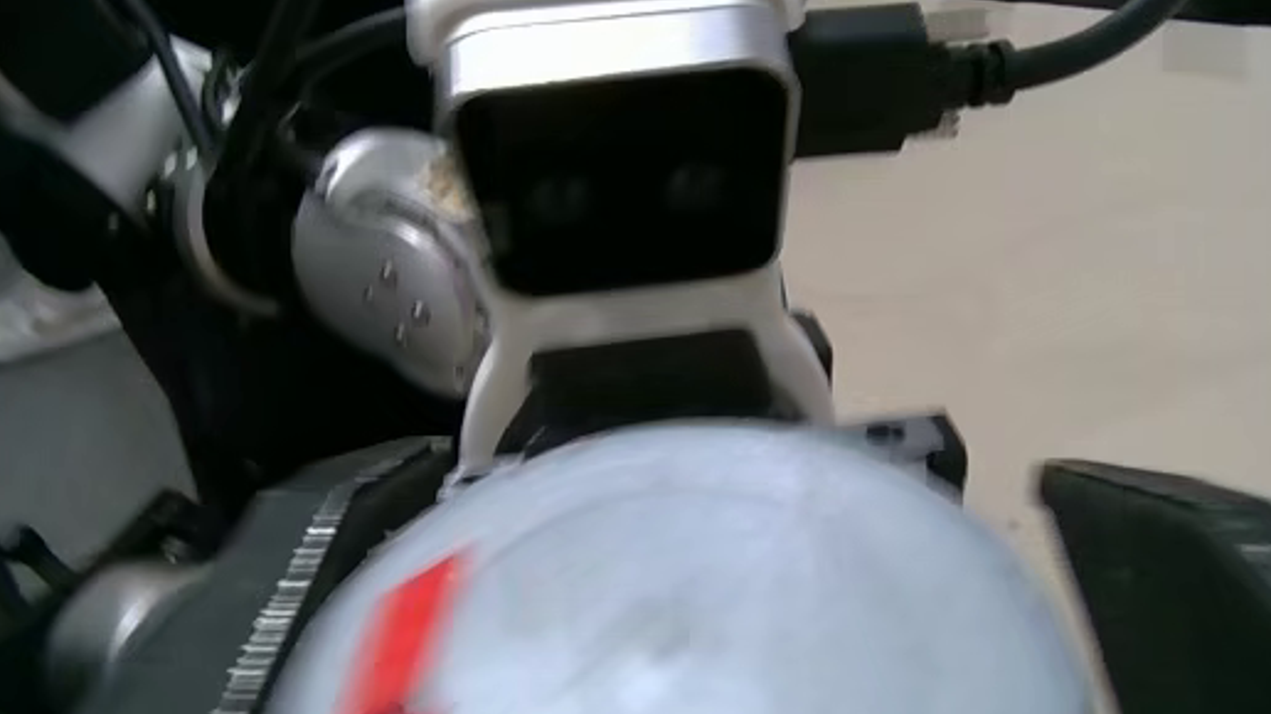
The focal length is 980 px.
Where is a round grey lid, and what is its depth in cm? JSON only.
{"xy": [690, 707], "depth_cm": 6.2}
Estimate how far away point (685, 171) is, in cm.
11.5
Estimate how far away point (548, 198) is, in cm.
11.7
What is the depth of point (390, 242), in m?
0.240
